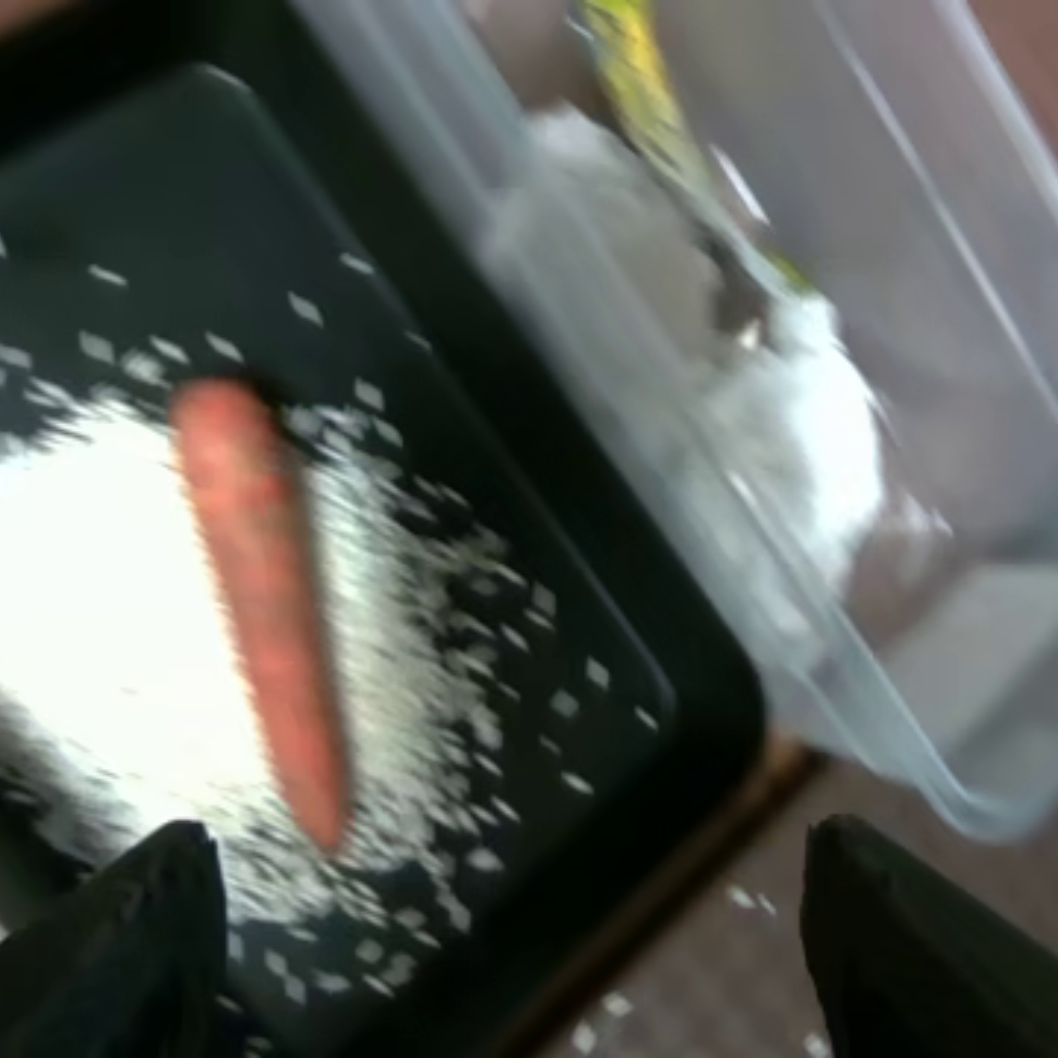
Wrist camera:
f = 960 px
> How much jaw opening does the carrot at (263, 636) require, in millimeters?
That'd be about 26mm.
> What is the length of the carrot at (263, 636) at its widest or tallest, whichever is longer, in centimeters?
I'd guess 13.0cm.
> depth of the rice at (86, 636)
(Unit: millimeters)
I'd say 255mm.
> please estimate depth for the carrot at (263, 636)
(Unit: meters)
That's 0.251m.
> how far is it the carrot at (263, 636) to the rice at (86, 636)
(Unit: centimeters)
About 4.9cm.
